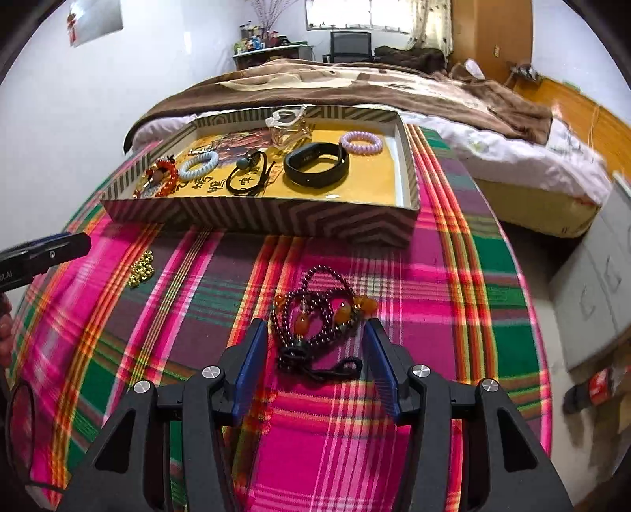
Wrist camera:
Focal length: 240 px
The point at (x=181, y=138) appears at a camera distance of 0.305 meters.
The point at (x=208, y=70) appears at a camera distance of 1.499 meters.
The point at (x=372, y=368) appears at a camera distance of 0.099 meters.
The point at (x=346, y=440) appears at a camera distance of 0.090 meters.
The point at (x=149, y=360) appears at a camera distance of 0.117 meters.
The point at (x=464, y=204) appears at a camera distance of 0.189 meters.
